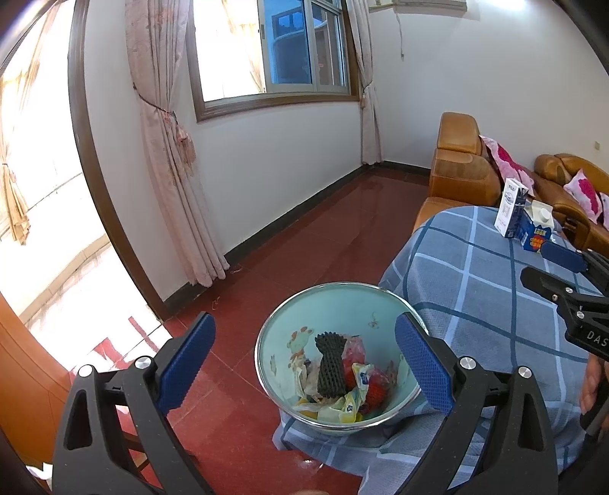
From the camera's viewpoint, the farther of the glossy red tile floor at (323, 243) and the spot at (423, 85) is the spot at (423, 85).
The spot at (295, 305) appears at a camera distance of 34.6 centimeters.
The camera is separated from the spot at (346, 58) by 180.2 centimeters.
